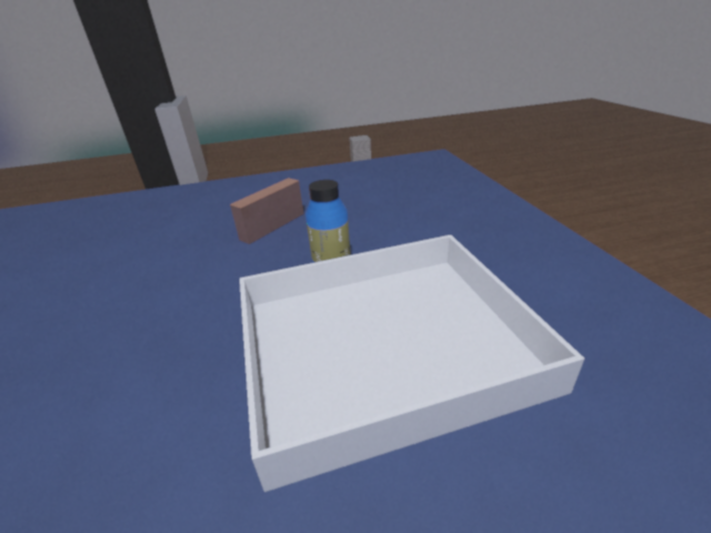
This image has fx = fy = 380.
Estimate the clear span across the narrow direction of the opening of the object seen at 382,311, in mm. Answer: 180 millimetres
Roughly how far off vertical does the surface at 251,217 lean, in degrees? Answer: 0°
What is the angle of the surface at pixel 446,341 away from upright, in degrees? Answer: 90°
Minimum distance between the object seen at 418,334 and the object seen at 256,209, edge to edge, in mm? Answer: 132 millimetres
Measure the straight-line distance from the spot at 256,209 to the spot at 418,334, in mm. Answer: 271 millimetres
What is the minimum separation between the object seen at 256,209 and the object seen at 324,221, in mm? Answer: 102 millimetres
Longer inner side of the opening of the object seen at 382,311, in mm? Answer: 216 millimetres
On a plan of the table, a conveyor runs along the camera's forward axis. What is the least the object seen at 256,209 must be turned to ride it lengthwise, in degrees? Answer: 39°
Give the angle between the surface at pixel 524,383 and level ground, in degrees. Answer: 90°
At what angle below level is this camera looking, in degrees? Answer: 33°
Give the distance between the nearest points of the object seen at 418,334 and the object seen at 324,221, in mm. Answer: 21 millimetres
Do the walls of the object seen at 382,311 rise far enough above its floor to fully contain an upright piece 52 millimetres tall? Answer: no
